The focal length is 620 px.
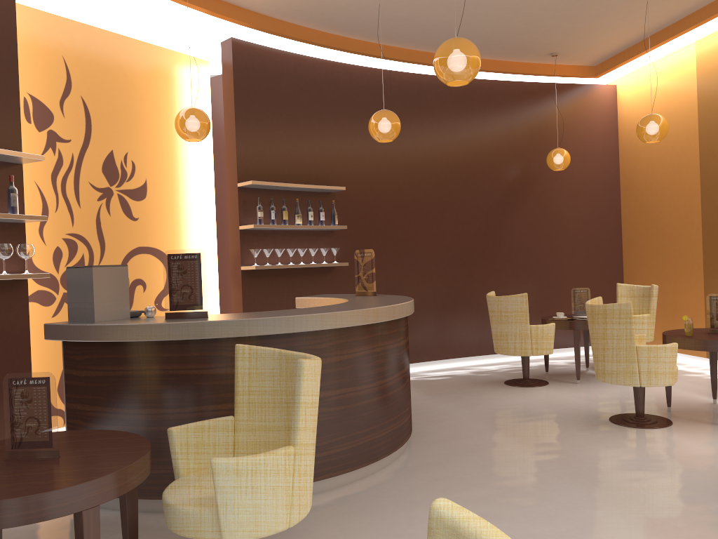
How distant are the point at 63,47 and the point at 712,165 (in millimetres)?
7060

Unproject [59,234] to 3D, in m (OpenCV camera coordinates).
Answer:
(-2.76, -0.33, 5.72)

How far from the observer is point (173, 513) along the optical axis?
245 cm

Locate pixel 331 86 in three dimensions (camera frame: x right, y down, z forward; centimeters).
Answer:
(-33, -215, 734)

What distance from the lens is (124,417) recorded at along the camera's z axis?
358 cm

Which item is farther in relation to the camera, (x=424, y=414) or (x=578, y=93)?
(x=578, y=93)

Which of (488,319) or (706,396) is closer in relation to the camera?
(706,396)

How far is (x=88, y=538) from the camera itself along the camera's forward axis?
2123mm

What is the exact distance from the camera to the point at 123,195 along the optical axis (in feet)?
20.5

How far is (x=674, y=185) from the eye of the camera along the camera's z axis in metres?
7.83

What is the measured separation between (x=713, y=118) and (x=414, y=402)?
479 centimetres

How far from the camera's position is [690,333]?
16.9 feet

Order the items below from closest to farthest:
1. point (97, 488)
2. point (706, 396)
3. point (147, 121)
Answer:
point (97, 488) < point (706, 396) < point (147, 121)

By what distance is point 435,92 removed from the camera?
26.5 ft

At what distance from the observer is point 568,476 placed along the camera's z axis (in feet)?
12.8

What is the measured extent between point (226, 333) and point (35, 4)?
4.18 meters

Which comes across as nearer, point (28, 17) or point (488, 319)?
point (28, 17)

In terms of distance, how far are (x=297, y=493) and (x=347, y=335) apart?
1504 mm

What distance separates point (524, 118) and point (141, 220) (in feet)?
17.1

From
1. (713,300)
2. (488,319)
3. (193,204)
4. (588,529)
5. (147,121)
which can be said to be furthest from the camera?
(488,319)

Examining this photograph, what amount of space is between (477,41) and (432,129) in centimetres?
119

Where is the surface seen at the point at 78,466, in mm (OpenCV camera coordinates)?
(-1038, 727, 2299)

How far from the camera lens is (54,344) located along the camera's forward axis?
18.6ft
